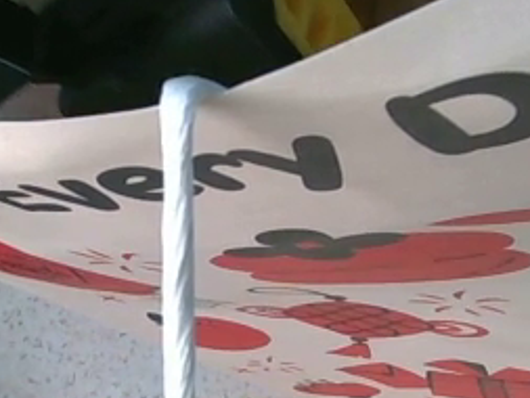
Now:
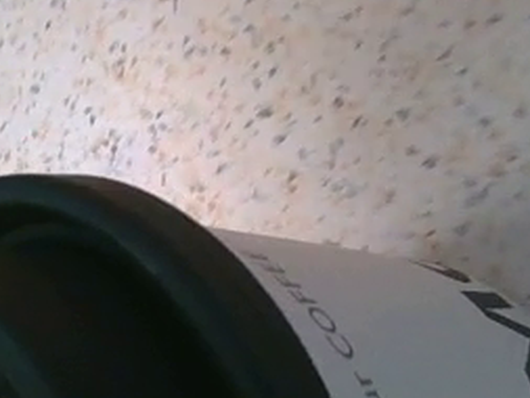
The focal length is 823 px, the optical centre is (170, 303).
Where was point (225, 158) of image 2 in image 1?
out of view
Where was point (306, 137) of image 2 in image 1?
out of view
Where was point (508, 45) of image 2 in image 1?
out of view
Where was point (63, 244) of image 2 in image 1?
out of view
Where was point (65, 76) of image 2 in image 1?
out of view
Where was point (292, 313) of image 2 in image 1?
out of view
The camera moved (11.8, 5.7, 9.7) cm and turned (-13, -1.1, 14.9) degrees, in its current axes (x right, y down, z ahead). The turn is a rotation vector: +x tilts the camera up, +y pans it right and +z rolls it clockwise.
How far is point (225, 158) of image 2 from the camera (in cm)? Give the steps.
Match in image 1: out of view, so can't triangulate
Estimated depth ≈ 21.1 cm
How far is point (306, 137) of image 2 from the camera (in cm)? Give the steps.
Match in image 1: out of view, so can't triangulate
Estimated depth ≈ 19.4 cm
